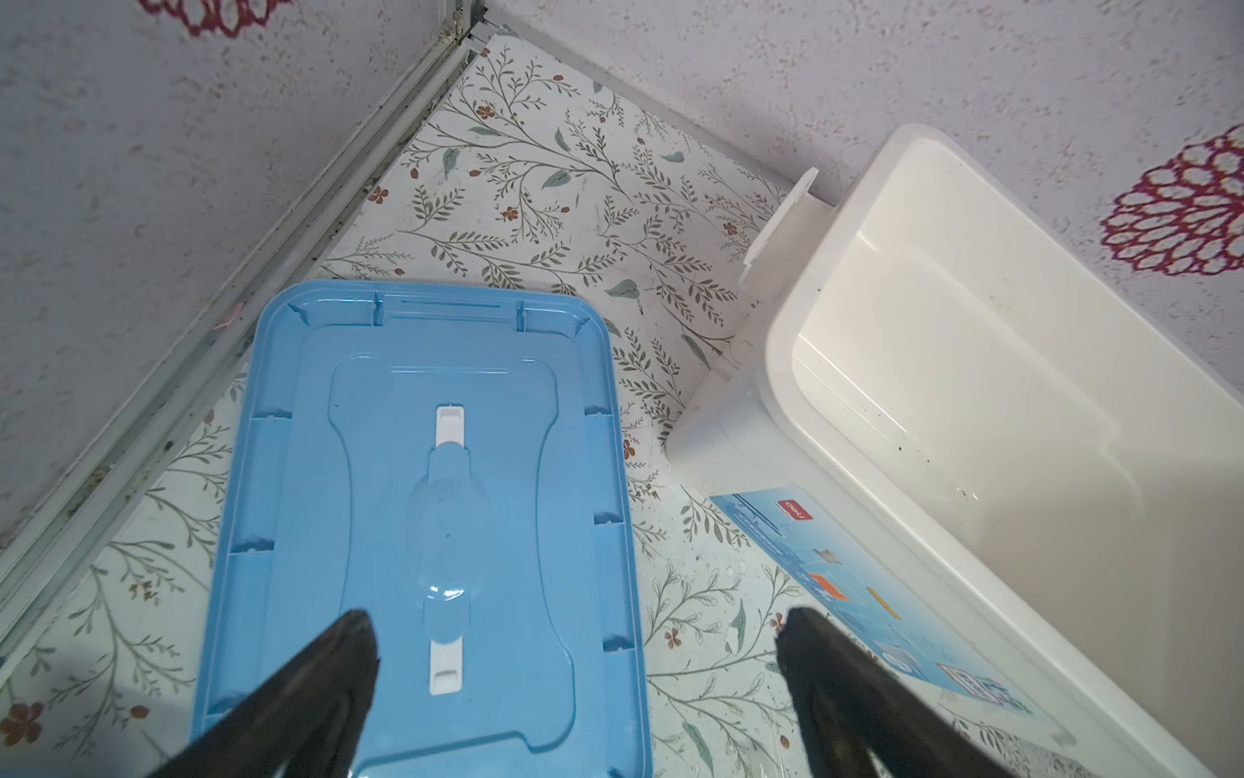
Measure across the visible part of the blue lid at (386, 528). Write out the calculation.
Physical span ≈ 25.0 cm
Edges: (222, 527), (630, 530)
Span in pixels = √((630 - 222)² + (530 - 527)²) = 408 px
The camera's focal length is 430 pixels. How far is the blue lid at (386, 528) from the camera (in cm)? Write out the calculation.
Depth = focal length · physical span / span in pixels = 430 · 25.0 / 408 = 26.3 cm
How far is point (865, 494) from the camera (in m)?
0.177
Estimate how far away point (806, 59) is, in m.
0.419
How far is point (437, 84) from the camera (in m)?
0.423
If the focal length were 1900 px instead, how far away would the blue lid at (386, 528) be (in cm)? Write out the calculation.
Depth = focal length · physical span / span in pixels = 1900 · 25.0 / 408 = 116.4 cm
